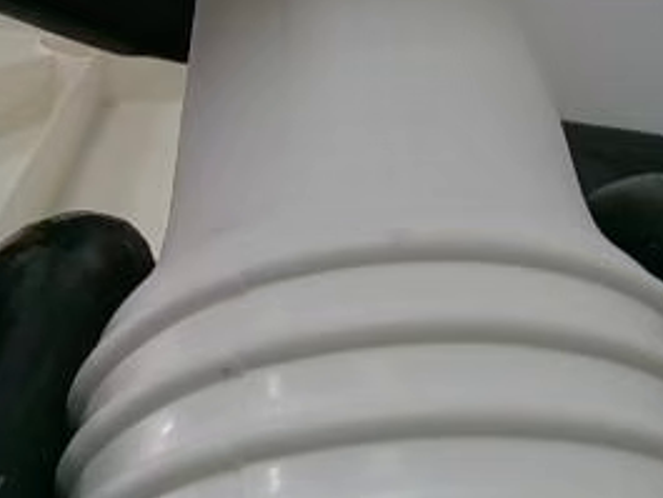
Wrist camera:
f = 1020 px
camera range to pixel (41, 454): 6.5 centimetres
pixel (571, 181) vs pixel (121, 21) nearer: pixel (571, 181)
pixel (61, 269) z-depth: 7.5 centimetres
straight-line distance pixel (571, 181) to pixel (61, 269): 4.0 centimetres
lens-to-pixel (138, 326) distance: 6.4 centimetres
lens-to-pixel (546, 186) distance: 7.4 centimetres
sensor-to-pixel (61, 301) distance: 7.3 centimetres
